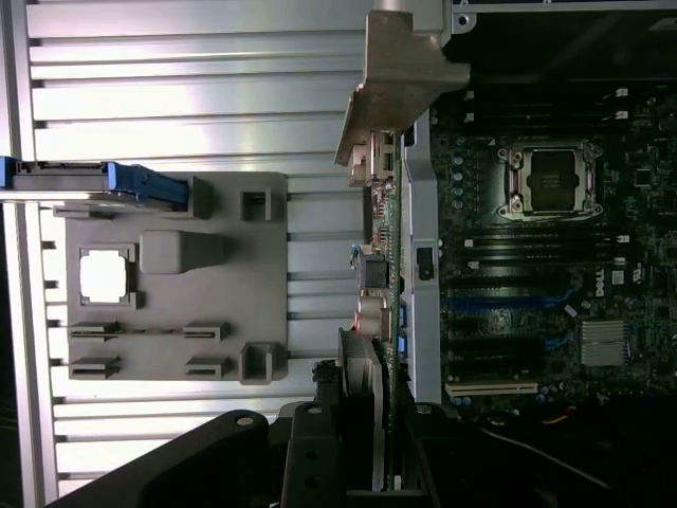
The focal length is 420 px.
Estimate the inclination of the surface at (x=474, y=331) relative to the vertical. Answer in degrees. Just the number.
89

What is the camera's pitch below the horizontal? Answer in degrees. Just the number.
88

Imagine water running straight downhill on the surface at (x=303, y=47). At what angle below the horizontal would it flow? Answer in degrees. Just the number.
0

